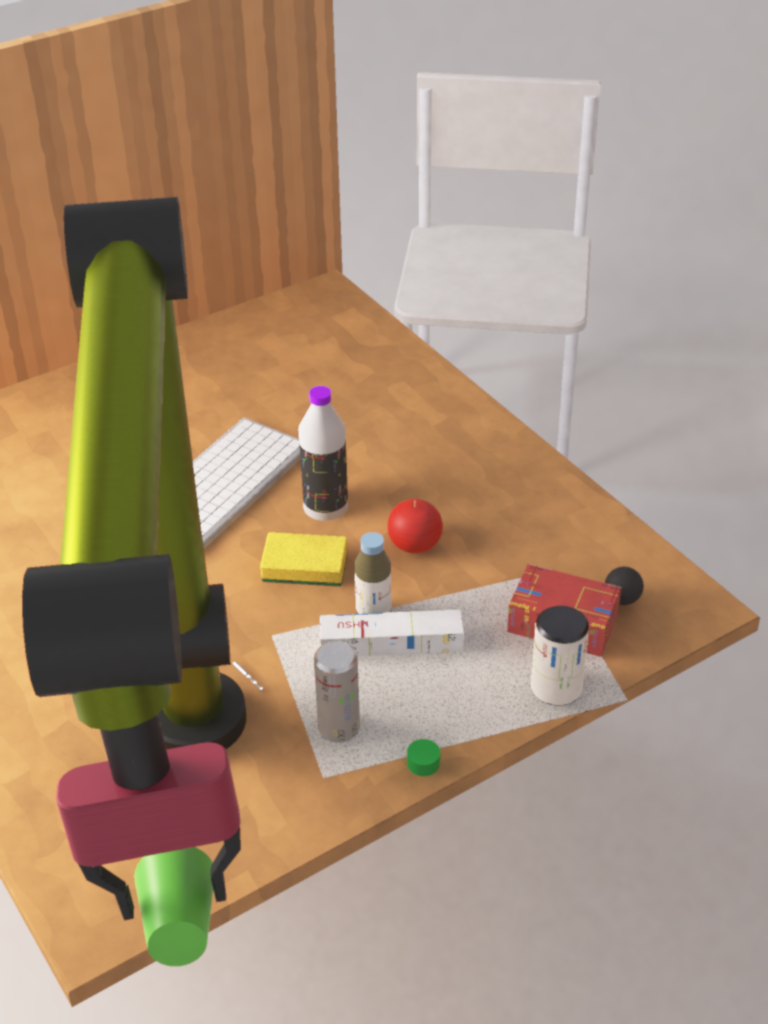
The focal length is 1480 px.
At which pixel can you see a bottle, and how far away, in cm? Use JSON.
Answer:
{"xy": [373, 576], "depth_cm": 194.4}

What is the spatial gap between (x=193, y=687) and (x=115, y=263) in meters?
0.618

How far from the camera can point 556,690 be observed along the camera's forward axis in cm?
187.1

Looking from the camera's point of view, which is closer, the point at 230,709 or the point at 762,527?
the point at 230,709

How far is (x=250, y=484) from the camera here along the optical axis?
2.211 m

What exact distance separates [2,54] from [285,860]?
1.211 metres

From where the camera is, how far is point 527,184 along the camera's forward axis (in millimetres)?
4748

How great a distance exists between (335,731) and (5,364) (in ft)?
3.118

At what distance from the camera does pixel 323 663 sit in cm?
177.2

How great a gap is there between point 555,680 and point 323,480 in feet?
1.561

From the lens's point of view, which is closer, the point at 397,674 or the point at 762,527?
the point at 397,674

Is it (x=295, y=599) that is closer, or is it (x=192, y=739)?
(x=192, y=739)

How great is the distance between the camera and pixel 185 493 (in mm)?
1597

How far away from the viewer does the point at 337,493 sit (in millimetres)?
2147

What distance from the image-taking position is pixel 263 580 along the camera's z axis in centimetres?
207.2

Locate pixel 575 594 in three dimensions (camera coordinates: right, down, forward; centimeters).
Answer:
(25.5, 11.0, 197.0)

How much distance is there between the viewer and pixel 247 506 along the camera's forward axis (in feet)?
7.185

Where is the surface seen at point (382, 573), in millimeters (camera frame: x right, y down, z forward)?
(-2, 81, 1946)

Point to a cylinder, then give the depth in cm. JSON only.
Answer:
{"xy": [423, 757], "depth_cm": 180.5}
